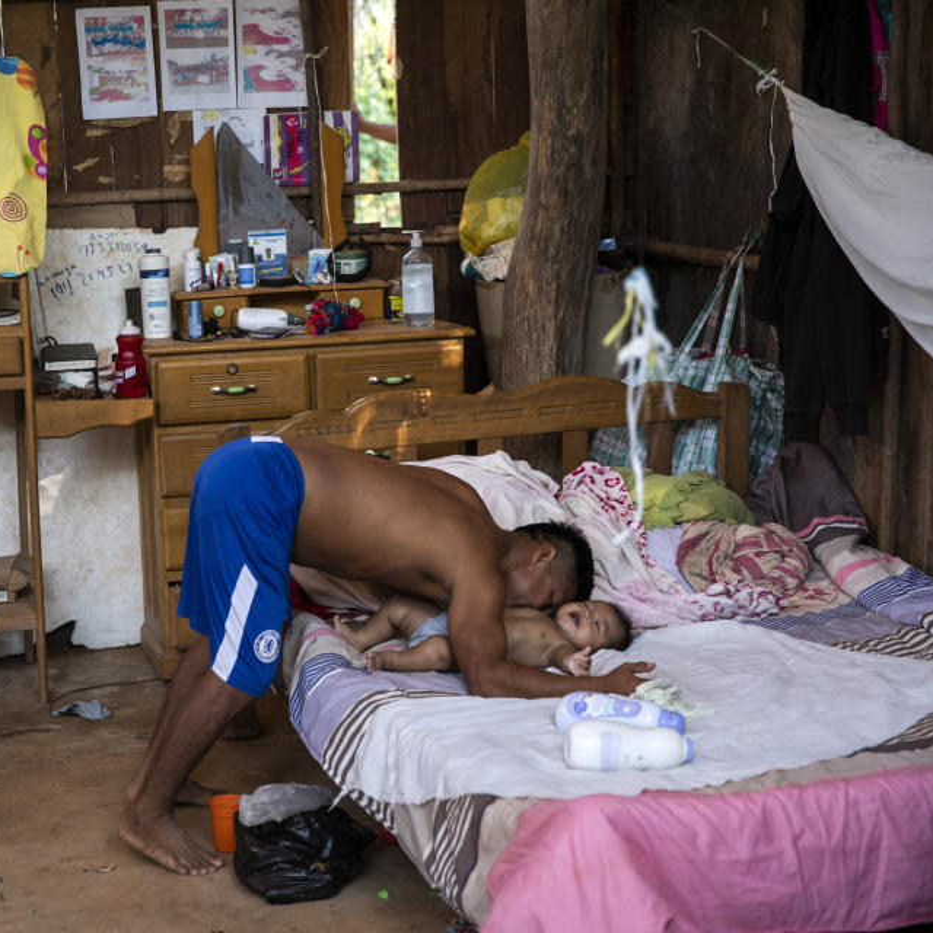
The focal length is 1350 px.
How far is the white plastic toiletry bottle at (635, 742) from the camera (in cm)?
240.8
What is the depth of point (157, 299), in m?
4.375
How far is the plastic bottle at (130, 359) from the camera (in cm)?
416.0
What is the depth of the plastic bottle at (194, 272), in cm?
445.3
